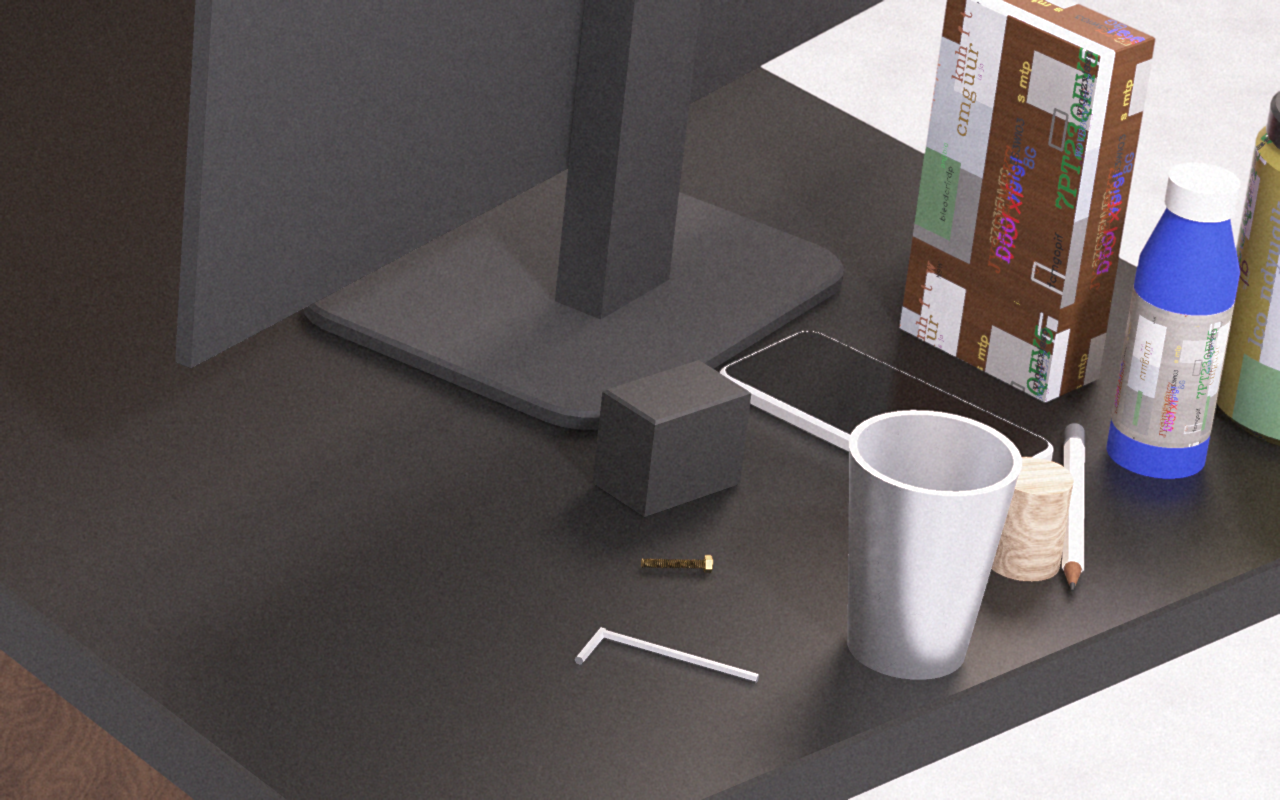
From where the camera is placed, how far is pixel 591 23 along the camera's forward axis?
1.90 m

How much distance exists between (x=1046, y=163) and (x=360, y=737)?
44.2cm

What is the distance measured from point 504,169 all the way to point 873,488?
283 millimetres

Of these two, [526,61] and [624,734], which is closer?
[624,734]

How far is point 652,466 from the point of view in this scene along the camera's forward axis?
1.81 meters

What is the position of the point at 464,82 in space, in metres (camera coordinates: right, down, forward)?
(-0.073, -0.133, 1.839)

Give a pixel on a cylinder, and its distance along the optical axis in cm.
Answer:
(1035, 522), 179.4 cm

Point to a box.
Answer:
[1026,189]

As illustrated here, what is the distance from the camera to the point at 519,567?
1776 mm

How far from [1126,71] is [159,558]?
0.47m

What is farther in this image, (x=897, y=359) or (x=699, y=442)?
(x=897, y=359)

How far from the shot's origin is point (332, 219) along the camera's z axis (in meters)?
1.79

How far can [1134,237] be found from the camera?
12.221 feet

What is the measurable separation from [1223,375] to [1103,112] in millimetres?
138

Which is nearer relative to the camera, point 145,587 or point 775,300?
point 145,587

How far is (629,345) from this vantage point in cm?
193.5

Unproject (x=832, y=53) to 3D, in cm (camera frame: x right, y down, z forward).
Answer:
(17.5, -31.5, 400.6)

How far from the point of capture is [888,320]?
2004 mm

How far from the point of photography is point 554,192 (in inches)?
81.27
